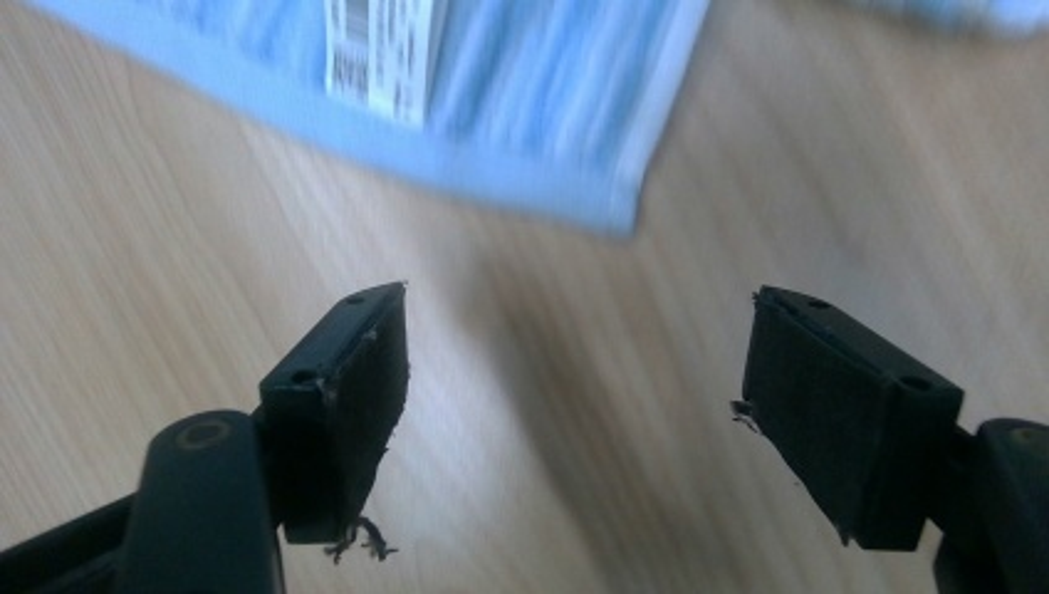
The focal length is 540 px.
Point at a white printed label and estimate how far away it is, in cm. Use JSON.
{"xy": [384, 30], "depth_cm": 13.2}
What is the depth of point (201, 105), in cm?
13.6
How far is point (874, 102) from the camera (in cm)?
12.6
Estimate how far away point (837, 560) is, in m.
0.135
